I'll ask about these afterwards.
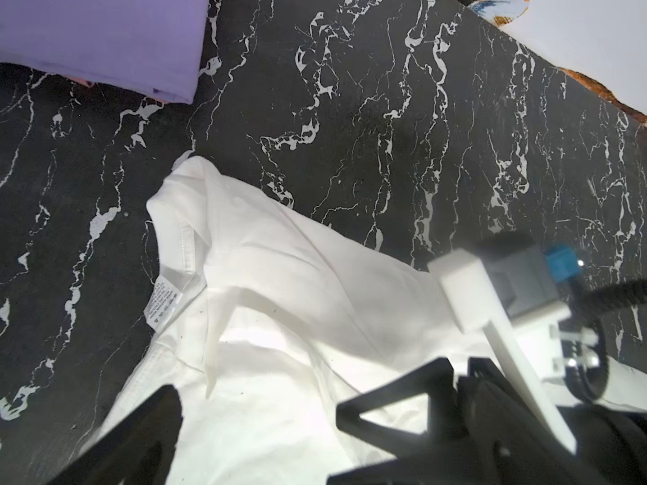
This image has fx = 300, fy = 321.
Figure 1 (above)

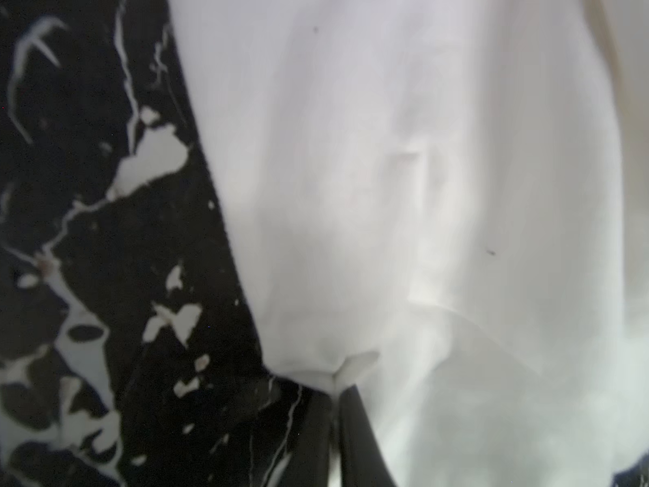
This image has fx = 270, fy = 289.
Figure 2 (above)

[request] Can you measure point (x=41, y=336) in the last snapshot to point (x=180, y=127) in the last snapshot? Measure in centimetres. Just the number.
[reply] 5.9
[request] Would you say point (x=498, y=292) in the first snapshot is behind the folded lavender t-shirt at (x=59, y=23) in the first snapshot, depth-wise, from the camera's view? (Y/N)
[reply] N
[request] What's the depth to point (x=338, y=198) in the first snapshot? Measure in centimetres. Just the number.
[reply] 30.2
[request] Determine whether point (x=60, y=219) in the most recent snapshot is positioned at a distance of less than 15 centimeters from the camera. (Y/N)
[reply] Y
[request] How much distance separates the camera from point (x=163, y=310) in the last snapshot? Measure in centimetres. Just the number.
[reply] 7.8
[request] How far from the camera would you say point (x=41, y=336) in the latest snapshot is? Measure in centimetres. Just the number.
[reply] 7.0
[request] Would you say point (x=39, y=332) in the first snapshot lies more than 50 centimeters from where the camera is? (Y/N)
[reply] N
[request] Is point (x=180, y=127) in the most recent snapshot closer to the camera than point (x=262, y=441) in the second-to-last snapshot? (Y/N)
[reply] Y
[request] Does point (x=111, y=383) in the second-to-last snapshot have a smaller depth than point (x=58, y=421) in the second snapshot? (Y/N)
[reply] N
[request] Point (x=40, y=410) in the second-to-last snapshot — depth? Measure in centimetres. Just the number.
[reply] 21.6
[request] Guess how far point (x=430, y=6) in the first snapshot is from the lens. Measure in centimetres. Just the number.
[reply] 37.5
